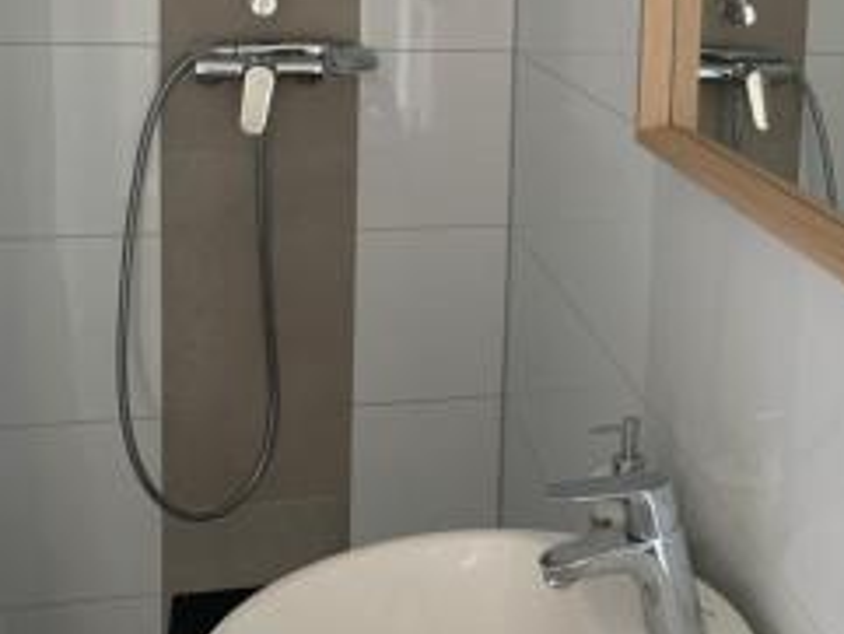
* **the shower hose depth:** 295 centimetres
